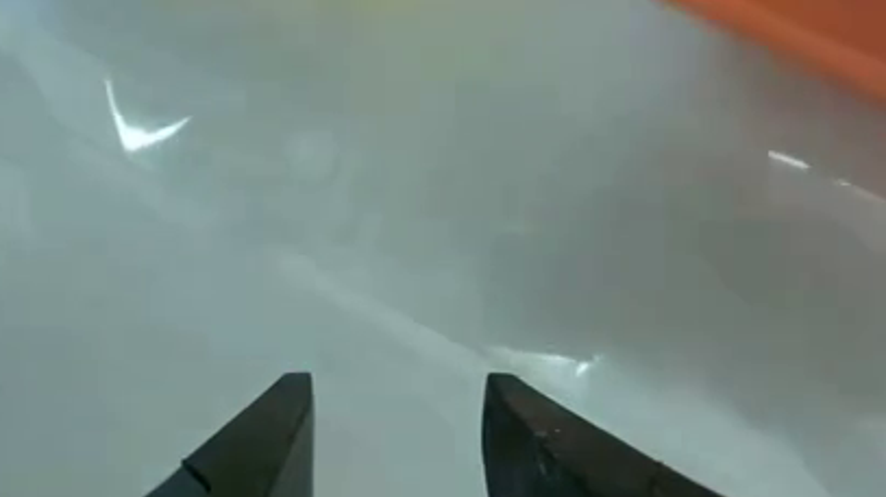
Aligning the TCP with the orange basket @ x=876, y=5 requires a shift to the right.
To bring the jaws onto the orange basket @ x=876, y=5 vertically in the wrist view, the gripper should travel 6.2 cm up.
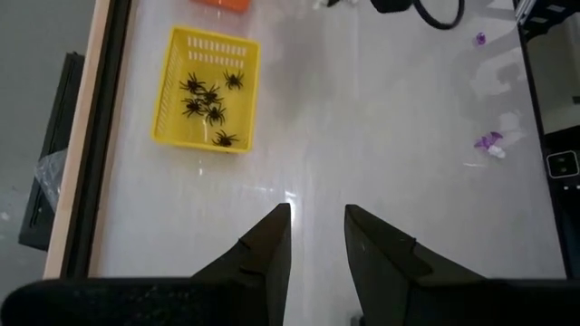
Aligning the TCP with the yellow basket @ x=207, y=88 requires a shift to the left.
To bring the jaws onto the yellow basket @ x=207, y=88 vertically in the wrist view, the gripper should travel 1.8 cm up.
